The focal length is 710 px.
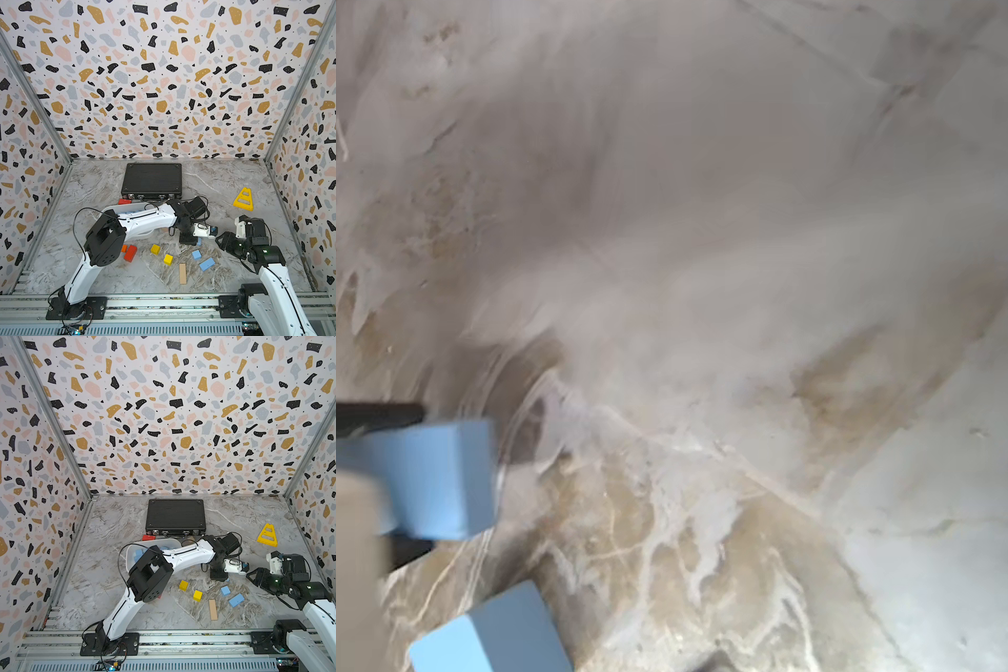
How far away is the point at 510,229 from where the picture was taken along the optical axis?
0.215 meters

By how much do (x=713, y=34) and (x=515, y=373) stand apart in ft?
0.346

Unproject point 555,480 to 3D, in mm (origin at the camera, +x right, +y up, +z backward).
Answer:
(-36, -41, -210)

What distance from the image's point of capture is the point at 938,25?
162 millimetres

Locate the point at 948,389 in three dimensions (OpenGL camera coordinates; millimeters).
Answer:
(58, -11, -163)

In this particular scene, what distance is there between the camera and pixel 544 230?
0.210 metres

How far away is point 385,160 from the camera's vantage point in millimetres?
239

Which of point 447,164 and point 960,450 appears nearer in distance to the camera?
point 960,450

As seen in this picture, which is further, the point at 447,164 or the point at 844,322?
the point at 447,164

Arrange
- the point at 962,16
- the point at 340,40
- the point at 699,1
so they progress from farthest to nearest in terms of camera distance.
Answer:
the point at 340,40 > the point at 699,1 > the point at 962,16

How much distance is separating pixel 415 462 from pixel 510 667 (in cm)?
6.1

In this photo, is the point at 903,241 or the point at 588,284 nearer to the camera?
the point at 903,241

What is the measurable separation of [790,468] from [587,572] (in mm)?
69

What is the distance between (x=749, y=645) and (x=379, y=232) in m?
0.174

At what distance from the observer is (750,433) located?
18.2 cm

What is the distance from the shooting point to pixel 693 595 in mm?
190

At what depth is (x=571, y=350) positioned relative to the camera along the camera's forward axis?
8.12 inches

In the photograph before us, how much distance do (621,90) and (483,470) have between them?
0.104 metres

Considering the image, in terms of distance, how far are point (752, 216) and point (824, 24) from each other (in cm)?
4.3

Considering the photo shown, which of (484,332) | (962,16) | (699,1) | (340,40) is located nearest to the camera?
(962,16)

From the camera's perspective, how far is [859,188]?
170 mm

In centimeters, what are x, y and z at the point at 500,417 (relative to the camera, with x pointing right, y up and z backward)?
(-5.5, -2.4, -21.9)

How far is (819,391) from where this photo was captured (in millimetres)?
175
